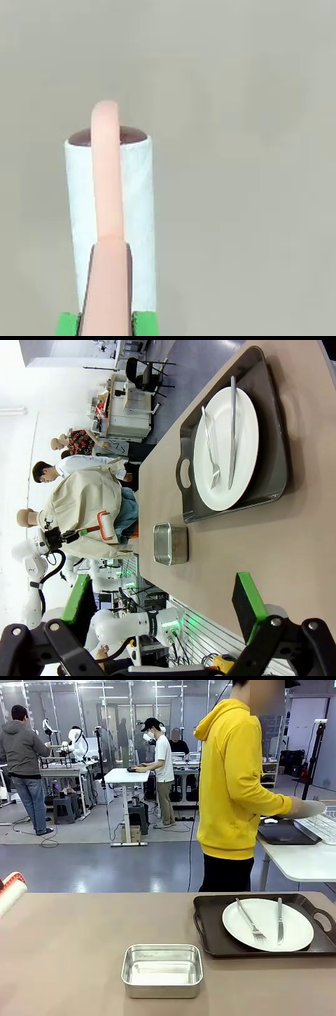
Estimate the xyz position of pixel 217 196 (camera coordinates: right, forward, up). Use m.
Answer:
(0.049, 0.440, -0.027)

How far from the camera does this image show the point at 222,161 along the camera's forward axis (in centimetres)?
44.1

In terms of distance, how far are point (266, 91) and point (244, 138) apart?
53 mm

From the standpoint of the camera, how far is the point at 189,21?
1.450 ft

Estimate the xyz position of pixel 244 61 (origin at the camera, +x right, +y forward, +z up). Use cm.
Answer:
(7.8, 44.6, 10.7)

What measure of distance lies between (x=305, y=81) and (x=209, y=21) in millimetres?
114

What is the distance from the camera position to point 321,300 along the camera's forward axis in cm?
44.8

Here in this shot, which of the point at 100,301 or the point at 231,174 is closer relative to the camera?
the point at 100,301

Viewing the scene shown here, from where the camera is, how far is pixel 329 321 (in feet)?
1.471

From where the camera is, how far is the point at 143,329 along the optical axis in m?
0.135

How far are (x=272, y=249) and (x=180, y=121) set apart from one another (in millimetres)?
156

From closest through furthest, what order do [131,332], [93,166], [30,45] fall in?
[131,332] < [93,166] < [30,45]

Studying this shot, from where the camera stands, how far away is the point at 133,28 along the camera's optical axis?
43.7cm

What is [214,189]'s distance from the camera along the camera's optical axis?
440mm

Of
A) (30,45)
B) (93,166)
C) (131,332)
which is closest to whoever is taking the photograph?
(131,332)

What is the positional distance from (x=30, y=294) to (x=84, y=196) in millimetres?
263

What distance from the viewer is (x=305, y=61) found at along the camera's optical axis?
452 millimetres

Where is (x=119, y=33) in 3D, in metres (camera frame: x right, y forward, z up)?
(-0.045, 0.435, 0.134)

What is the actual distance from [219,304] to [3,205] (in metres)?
0.236

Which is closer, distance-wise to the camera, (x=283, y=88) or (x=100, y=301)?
(x=100, y=301)

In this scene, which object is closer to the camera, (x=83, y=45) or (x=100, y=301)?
(x=100, y=301)

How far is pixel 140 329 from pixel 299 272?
13.66 inches

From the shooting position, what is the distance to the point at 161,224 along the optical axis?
434 millimetres
